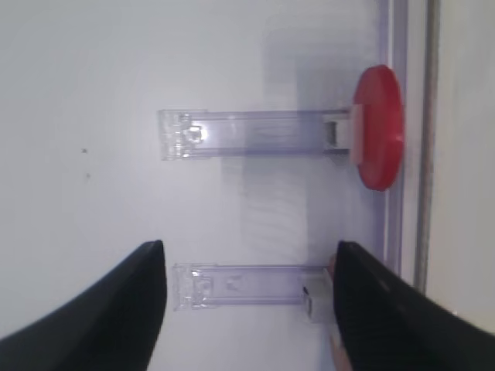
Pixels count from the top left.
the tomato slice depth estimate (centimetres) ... 22.5
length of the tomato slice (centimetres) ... 7.8
